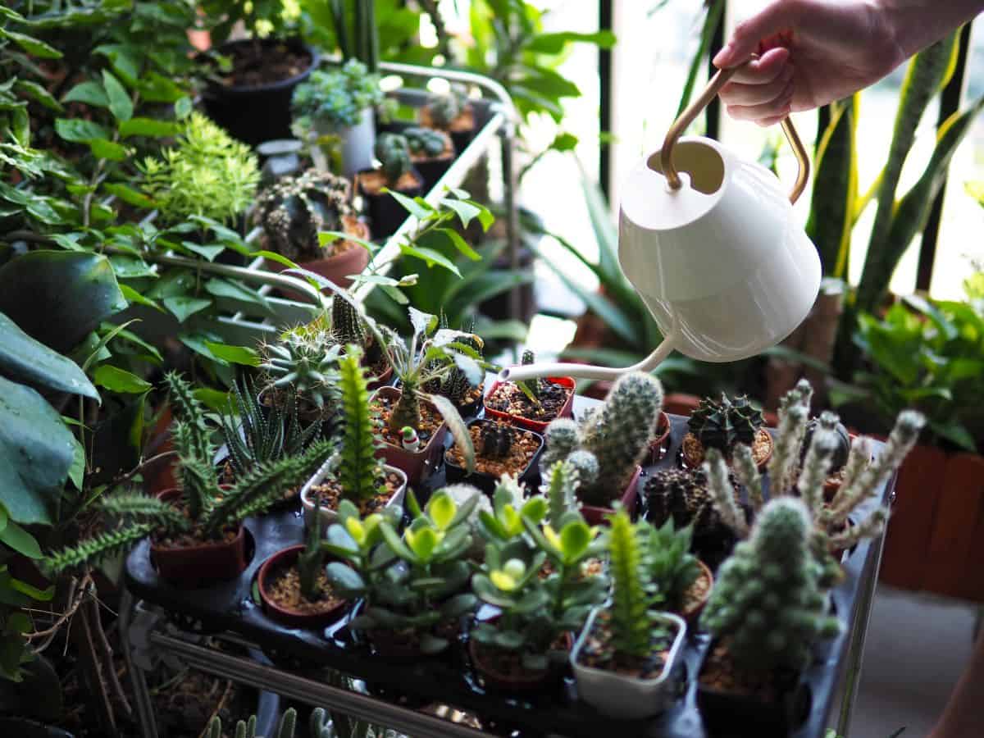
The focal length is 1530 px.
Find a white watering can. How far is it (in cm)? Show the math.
Location: (708, 250)
Endpoints: (646, 371), (735, 67)
Span in pixels = sqrt((735 - 646)^2 + (371 - 67)^2) = 317 px
True span ≈ 21.6 cm
Depth = focal length * true span / span in pixels = 1530 * 21.6 / 317 = 104.3 cm
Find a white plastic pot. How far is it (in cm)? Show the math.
Location: (629, 687)
Endpoints: (577, 690), (677, 670)
Span in pixels = sqrt((677 - 577)^2 + (690 - 670)^2) = 102 px
True span ≈ 6.4 cm
Depth = focal length * true span / span in pixels = 1530 * 6.4 / 102 = 96.0 cm
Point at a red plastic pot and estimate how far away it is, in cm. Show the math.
Location: (200, 558)
Endpoints: (151, 552), (246, 562)
Span in pixels = sqrt((246 - 151)^2 + (562 - 552)^2) = 96 px
True span ≈ 6.7 cm
Depth = focal length * true span / span in pixels = 1530 * 6.7 / 96 = 106.8 cm
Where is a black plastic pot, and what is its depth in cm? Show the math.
Location: (257, 99)
Endpoints: (225, 129), (312, 46)
Span in pixels = sqrt((312 - 225)^2 + (129 - 46)^2) = 120 px
True span ≈ 14.1 cm
Depth = focal length * true span / span in pixels = 1530 * 14.1 / 120 = 179.8 cm
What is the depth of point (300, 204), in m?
1.52
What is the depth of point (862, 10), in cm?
119.9
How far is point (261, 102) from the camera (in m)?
1.79
